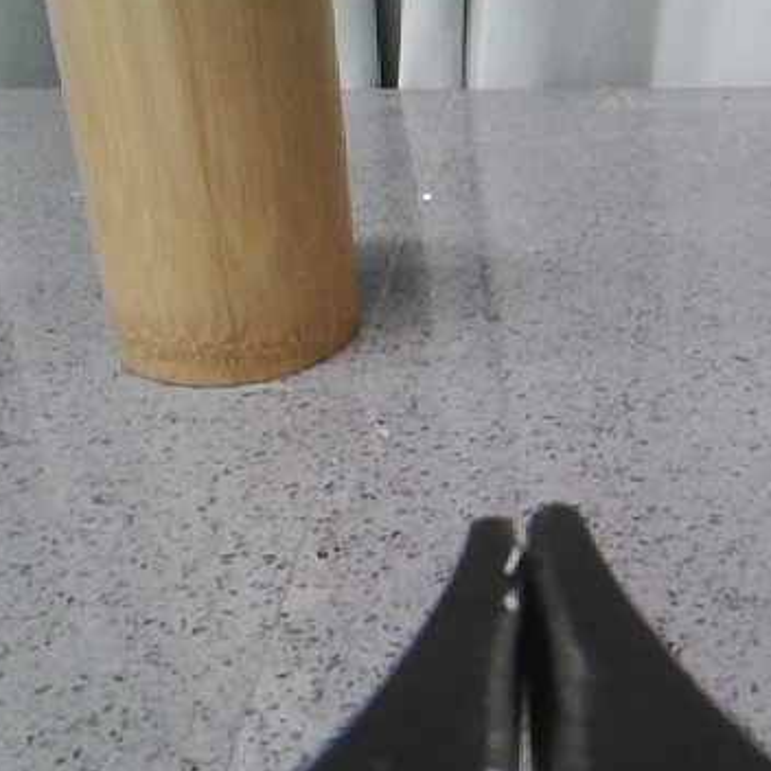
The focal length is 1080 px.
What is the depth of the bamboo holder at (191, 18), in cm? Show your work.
Actual span ≈ 7.5 cm
Edge pixels: (79, 163), (342, 134)
Span in the image = sqrt((342 - 79)^2 + (163 - 134)^2) = 265 px
Distance from the camera = focal length * actual span / span in the image = 1080 * 7.5 / 265 = 30.6 cm
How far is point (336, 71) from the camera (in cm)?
33.1
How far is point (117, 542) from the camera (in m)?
0.263
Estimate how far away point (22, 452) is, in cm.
29.9
